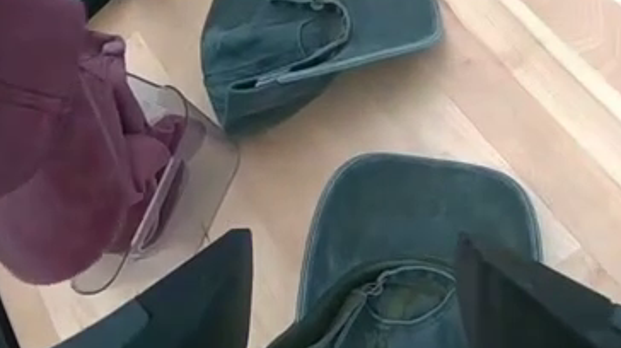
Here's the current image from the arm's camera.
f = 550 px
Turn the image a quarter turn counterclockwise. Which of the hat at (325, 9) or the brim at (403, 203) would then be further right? The brim.
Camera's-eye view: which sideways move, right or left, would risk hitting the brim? Right.
